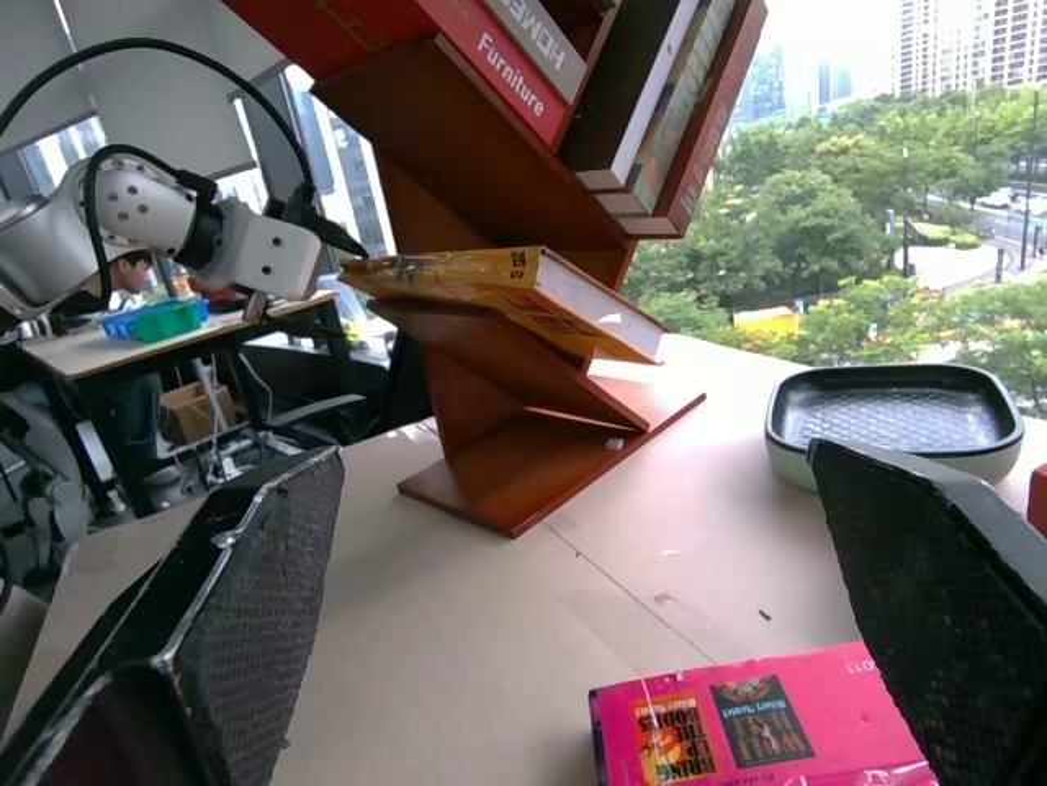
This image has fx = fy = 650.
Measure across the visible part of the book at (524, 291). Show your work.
Physical size ≈ 21.0 cm
Endpoints: (401, 255), (665, 332)
Size in pixels = sqrt((665 - 401)^2 + (332 - 255)^2) = 275 px
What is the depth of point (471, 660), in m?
0.38
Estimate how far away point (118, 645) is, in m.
0.06
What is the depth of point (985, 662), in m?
0.06
